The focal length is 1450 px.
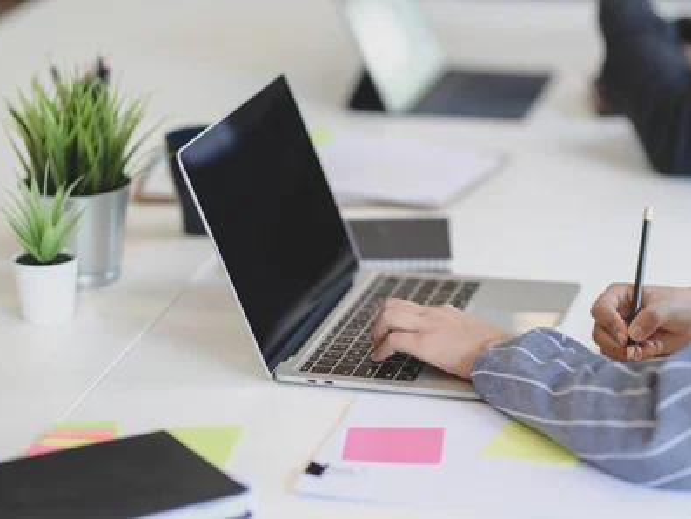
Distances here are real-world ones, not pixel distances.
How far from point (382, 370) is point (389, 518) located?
0.82 feet

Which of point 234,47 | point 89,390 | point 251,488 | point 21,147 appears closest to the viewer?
point 251,488

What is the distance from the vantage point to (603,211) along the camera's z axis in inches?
68.9

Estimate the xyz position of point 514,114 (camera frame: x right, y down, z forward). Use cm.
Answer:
(25, -21, 214)

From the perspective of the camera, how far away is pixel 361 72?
86.7 inches

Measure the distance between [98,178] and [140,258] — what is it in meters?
0.14

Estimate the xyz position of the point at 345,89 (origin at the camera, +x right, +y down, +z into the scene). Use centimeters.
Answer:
(0, -26, 226)

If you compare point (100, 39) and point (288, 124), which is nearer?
point (288, 124)

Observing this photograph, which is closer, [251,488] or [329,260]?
[251,488]

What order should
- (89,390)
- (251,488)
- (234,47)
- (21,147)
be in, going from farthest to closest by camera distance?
(234,47) → (21,147) → (89,390) → (251,488)

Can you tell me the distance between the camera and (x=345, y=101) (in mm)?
2196

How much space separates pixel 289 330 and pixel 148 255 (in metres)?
0.33

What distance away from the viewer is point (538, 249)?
1.63m

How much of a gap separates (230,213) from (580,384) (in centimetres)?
36

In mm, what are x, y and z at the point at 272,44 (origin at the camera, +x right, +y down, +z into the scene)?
(-125, -369, 2496)

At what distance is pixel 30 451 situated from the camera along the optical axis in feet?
3.81

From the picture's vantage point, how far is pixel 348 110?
2159 millimetres

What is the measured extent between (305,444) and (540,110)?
1.13m

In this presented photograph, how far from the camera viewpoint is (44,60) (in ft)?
7.70

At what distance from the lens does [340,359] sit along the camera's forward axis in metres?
1.31

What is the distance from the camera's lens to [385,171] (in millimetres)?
1871

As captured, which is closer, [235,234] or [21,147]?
[235,234]

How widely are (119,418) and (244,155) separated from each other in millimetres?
281
